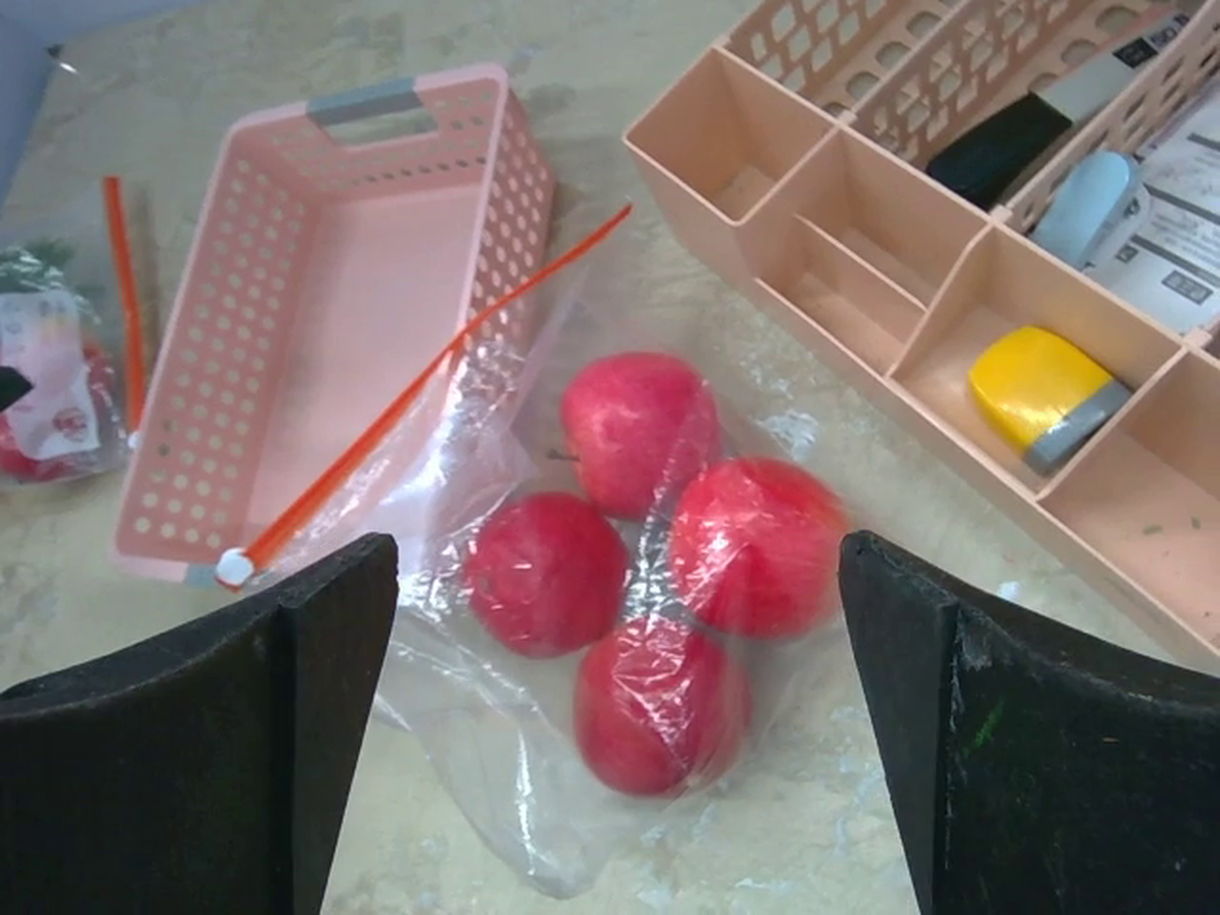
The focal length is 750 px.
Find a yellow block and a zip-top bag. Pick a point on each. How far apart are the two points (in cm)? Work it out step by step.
Yellow block: at (1039, 382), depth ~ 30.0 cm
Zip-top bag: at (448, 687), depth ~ 32.3 cm
Offset in the image plane ~ 27.6 cm
Depth offset = 32.3 - 30.0 = 2.3 cm
Straight-line distance = sqrt(offset in the image plane**2 + depth offset**2) = sqrt(27.6**2 + 2.3**2) = 27.7 cm
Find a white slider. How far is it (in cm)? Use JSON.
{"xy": [233, 567], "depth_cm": 35.2}
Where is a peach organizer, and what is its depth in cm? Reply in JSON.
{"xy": [858, 286], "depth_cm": 34.4}
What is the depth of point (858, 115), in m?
0.317
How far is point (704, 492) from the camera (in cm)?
30.6
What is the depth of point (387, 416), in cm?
35.4
